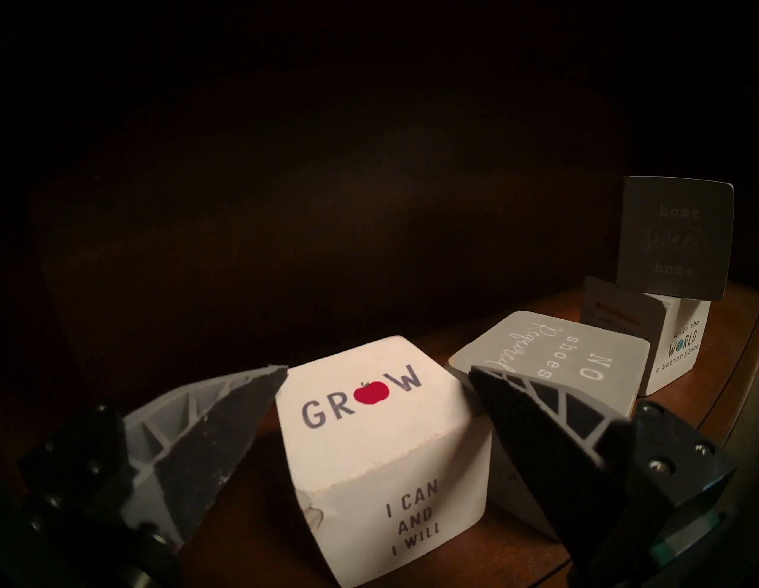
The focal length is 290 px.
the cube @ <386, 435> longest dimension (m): 0.10
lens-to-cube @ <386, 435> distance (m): 0.10
